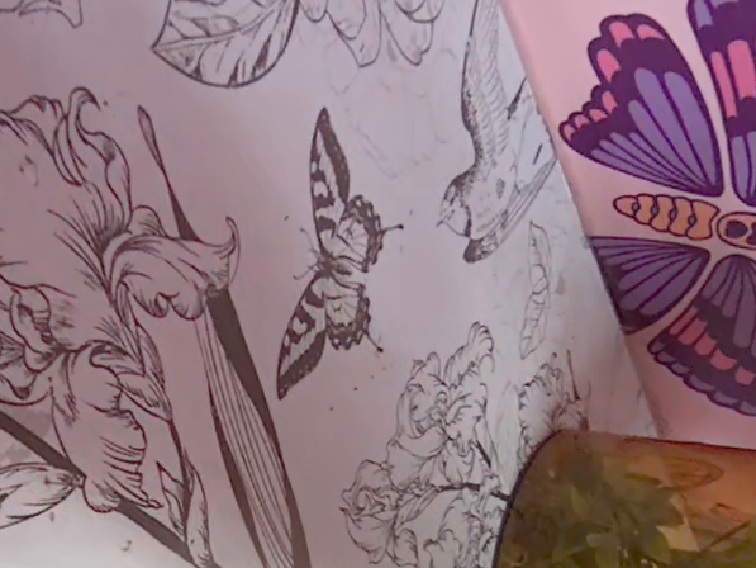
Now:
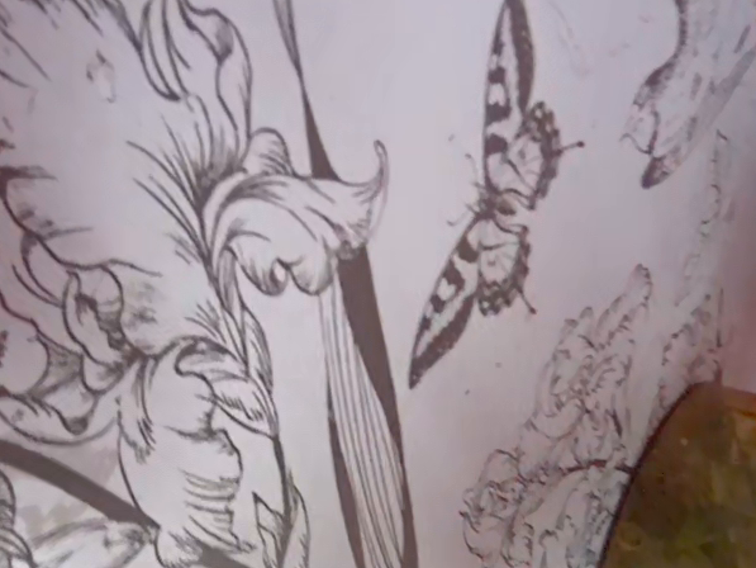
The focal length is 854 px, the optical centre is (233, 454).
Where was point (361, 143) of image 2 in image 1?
[215, 218]
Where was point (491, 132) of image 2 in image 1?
[320, 215]
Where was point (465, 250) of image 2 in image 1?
[311, 298]
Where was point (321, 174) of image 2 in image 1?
[186, 237]
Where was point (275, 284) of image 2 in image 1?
[159, 309]
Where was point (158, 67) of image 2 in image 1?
[66, 166]
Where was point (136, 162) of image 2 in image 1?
[54, 223]
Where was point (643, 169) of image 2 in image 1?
[464, 248]
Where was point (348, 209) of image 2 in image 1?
[210, 262]
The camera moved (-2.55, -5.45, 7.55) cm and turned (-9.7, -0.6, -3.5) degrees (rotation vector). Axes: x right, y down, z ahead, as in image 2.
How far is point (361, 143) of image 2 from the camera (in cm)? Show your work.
Match in image 1: (215, 218)
Lens distortion: small, but non-square pixels can throw off triangulation
Estimated depth: about 18.8 cm
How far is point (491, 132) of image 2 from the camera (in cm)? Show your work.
Match in image 1: (320, 215)
Lens distortion: small, but non-square pixels can throw off triangulation
Estimated depth: about 22.3 cm
